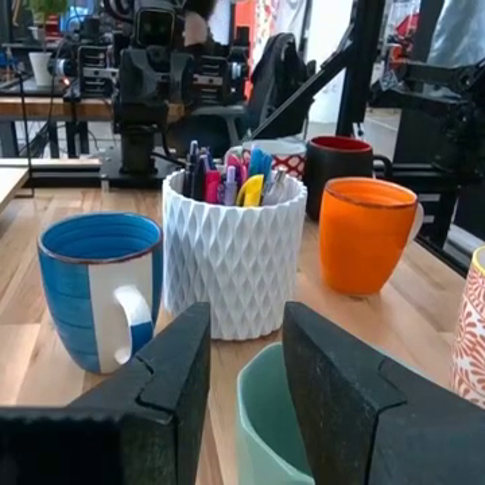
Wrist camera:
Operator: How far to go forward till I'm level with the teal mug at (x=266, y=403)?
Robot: 67 millimeters.
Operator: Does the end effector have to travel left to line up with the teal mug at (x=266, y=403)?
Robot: No.
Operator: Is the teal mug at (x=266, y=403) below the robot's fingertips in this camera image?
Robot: Yes.
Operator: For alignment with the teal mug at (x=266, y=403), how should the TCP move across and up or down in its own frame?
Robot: 14 millimeters right and 81 millimeters down.
